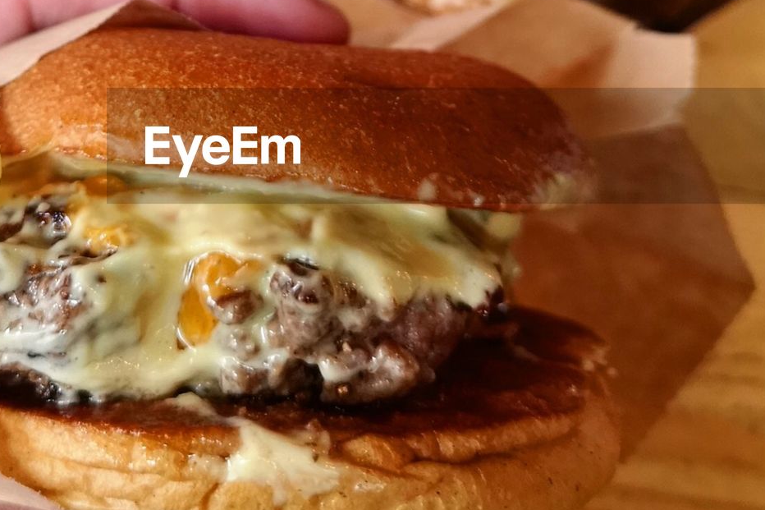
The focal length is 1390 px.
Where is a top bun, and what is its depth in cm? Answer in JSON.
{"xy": [310, 103], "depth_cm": 21.9}
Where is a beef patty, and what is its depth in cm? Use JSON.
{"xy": [241, 322], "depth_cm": 21.9}
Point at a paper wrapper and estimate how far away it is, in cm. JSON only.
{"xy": [560, 254], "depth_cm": 30.2}
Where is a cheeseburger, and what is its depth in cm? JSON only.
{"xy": [264, 296], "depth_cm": 22.0}
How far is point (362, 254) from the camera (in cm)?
22.4
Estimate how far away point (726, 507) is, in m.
0.279
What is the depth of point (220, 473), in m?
0.212
